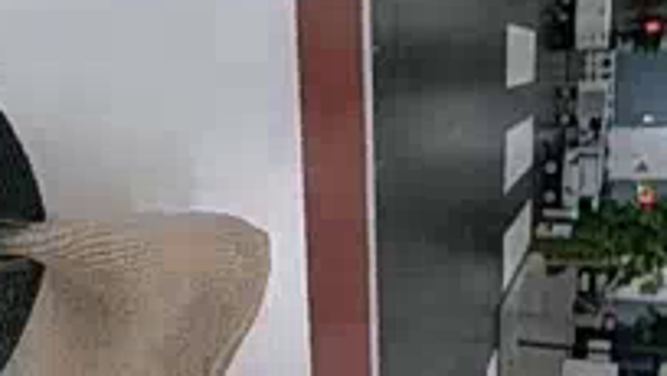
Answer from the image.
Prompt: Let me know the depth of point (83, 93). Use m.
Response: 0.27 m

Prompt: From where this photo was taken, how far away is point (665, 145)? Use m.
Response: 12.54 m

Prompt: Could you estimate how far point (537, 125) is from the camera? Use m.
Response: 8.27 m

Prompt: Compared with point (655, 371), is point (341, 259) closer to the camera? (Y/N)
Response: Y

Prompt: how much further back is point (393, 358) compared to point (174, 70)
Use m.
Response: 3.40 m

